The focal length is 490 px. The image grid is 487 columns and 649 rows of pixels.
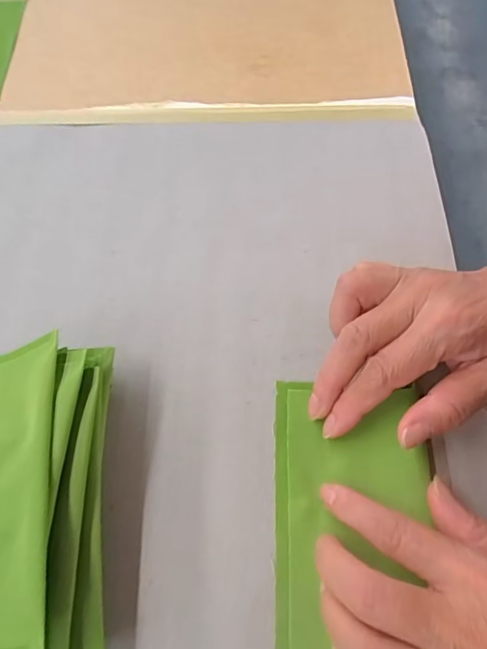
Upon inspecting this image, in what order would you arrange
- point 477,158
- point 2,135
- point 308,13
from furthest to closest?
point 477,158
point 308,13
point 2,135

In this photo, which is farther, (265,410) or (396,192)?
(396,192)

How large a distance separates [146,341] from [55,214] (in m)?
0.132

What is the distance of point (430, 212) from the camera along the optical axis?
1.085ft

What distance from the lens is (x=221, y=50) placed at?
41.8cm

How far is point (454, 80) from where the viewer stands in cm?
144.0

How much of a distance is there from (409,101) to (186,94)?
0.599 ft

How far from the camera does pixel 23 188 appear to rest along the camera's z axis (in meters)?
0.371

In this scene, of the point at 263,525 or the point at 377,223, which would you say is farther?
the point at 377,223

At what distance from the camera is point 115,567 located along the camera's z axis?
0.853ft

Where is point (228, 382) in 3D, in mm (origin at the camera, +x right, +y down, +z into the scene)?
(-9, 35, 299)

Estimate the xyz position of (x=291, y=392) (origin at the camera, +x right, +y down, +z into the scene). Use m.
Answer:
(0.028, 0.040, 0.292)

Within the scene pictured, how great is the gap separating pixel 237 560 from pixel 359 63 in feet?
1.300

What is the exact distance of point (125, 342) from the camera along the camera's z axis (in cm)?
30.7

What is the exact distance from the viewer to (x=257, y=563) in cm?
25.9

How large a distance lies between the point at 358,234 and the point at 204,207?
0.370 feet

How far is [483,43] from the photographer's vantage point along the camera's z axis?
58.64 inches

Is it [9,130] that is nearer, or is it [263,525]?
[263,525]

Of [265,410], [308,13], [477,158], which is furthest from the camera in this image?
[477,158]

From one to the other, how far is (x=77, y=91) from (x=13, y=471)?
317 mm

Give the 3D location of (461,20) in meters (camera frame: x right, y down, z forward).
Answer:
(0.698, -0.974, 1.536)

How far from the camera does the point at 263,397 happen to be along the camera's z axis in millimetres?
296

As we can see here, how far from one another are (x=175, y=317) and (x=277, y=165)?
146 millimetres
